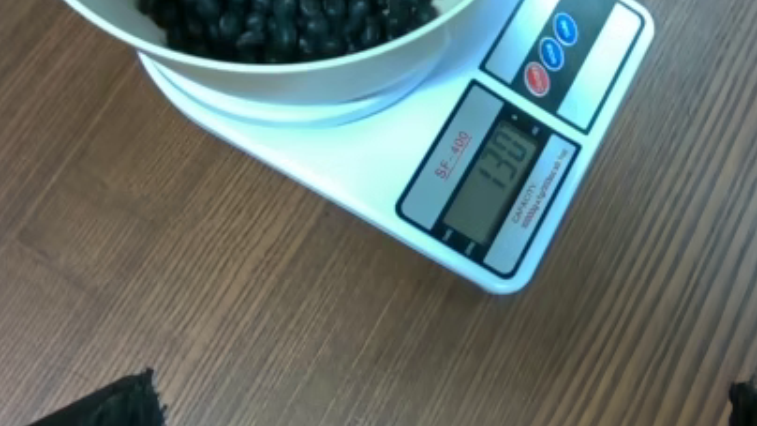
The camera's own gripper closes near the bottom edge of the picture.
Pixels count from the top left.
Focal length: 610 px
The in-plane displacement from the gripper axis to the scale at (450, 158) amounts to 0.3cm to the left and 2.4cm down.
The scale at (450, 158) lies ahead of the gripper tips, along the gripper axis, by 16.4cm.
